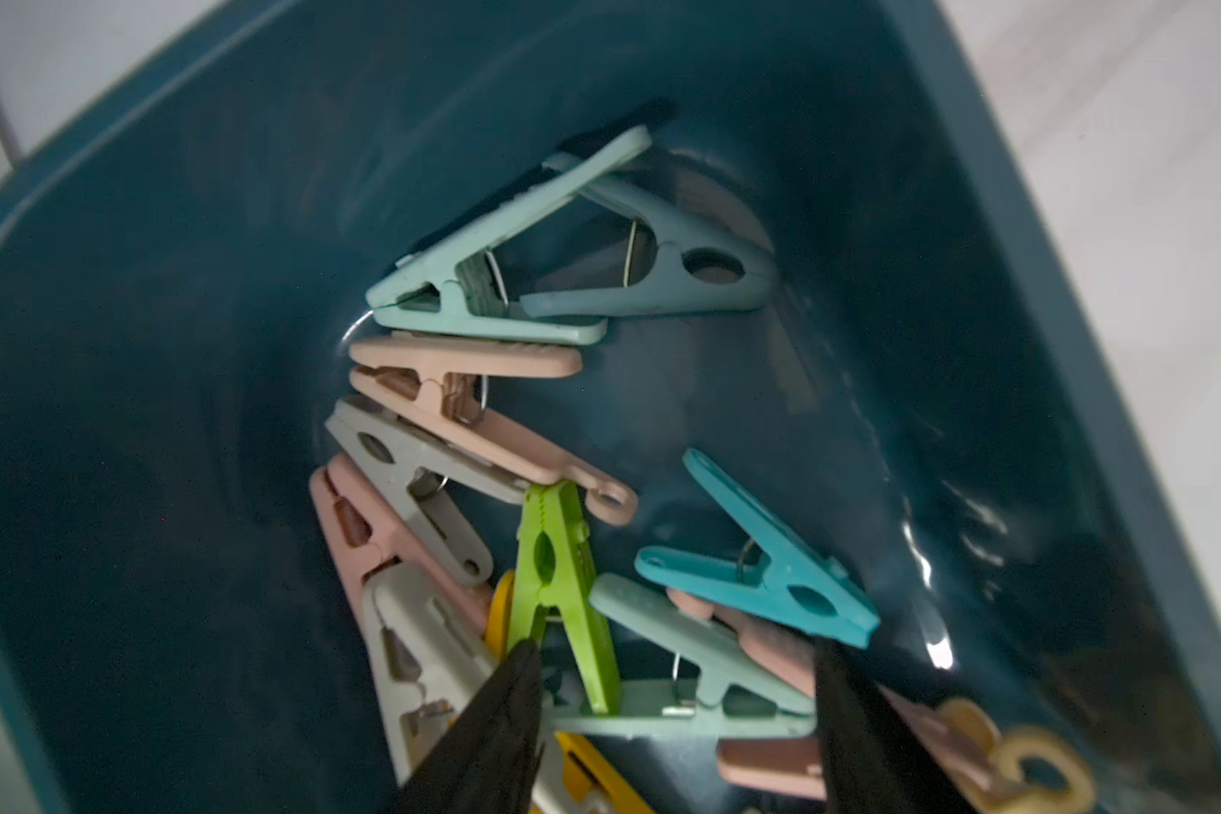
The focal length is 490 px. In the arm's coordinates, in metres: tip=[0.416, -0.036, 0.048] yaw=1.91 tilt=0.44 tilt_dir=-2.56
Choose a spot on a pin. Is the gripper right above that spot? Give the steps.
Pin: pixel (763, 708)
Spot straight below the gripper: (689, 625)
Offset right in the picture ≈ 0.017 m
Offset up in the picture ≈ -0.018 m
Picture right, in the arm's axes = (cos(yaw), sin(yaw)) = (cos(1.91), sin(1.91)) = (-0.333, 0.943)
Picture up, in the arm's axes = (-sin(yaw), cos(yaw)) = (-0.943, -0.333)
Move = offset right * picture right + offset up * picture up = 0.017 * (-0.333, 0.943) + (-0.018) * (-0.943, -0.333) = (0.011, 0.022) m
Target = tip + move = (0.416, -0.036) + (0.011, 0.022) = (0.427, -0.014) m
Length of the move = sqrt(0.011^2 + 0.022^2) = 0.025 m
Lined up (within 0.02 m)? 0.025 >= 0.02, so no
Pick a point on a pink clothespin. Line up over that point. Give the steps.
Pink clothespin: pixel (370, 539)
Spot straight below the gripper: (689, 625)
Offset right in the picture ≈ -0.080 m
Offset up in the picture ≈ 0.014 m
Picture right, in the arm's axes = (cos(yaw), sin(yaw)) = (cos(1.91), sin(1.91)) = (-0.333, 0.943)
Picture up, in the arm's axes = (-sin(yaw), cos(yaw)) = (-0.943, -0.333)
Move = offset right * picture right + offset up * picture up = -0.080 * (-0.333, 0.943) + 0.014 * (-0.943, -0.333) = (0.013, -0.080) m
Target = tip + move = (0.416, -0.036) + (0.013, -0.080) = (0.429, -0.116) m
Length of the move = sqrt(0.013^2 + (-0.080)^2) = 0.081 m
Lined up before the move (within 0.02 m)? 0.081 >= 0.02, so no
